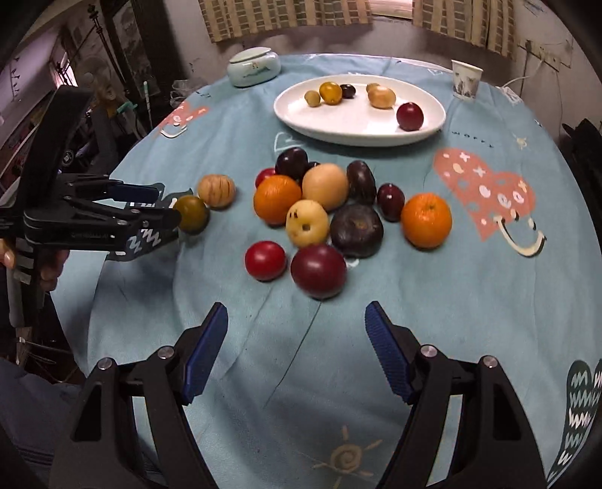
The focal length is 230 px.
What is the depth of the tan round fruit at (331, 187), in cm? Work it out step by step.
Real span ≈ 4.2 cm
Endpoints: (305, 173), (347, 196)
Apparent span = √((347 − 305)² + (196 − 173)²) = 48 px
Distance = focal length × real span / apparent span = 230 × 4.2 / 48 = 20.1 cm
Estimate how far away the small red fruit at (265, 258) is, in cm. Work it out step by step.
Real span ≈ 3.1 cm
Endpoints: (265, 241), (265, 281)
Apparent span = 281 − 241 = 40 px
Distance = focal length × real span / apparent span = 230 × 3.1 / 40 = 17.8 cm
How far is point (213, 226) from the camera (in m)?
0.23
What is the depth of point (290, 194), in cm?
19.4
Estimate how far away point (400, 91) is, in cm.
30.9
